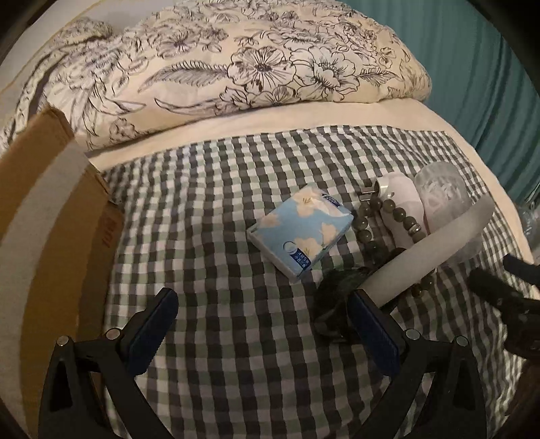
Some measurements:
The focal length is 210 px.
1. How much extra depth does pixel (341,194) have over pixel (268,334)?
6.0 centimetres behind.
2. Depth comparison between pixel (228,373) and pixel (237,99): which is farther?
pixel (237,99)
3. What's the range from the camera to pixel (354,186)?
Maybe 19.4 centimetres.
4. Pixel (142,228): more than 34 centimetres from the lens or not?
no
